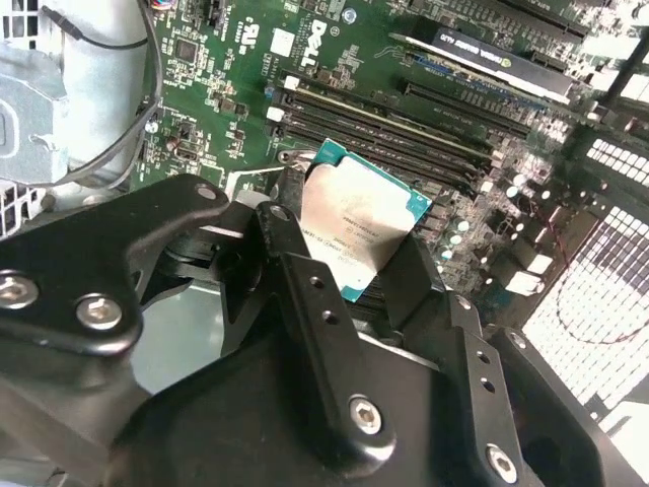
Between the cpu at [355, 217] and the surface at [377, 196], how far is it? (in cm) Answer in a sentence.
From the surface at [377, 196] to the cpu at [355, 217] it is 1.1 centimeters.
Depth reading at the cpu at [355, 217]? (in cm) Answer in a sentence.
In this image, the depth of the cpu at [355, 217] is roughly 14.3 centimeters.
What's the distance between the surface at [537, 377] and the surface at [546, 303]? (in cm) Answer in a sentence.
The real-world distance between the surface at [537, 377] and the surface at [546, 303] is approximately 22.6 centimeters.
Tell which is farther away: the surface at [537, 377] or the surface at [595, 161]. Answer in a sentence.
Of the pair the surface at [537, 377] and the surface at [595, 161], the one farther out is the surface at [595, 161].
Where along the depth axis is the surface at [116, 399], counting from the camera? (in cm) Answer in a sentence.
The camera sees the surface at [116, 399] at a depth of 5.9 centimeters.
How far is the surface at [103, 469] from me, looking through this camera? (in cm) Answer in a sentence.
The camera sees the surface at [103, 469] at a depth of 5.4 centimeters.
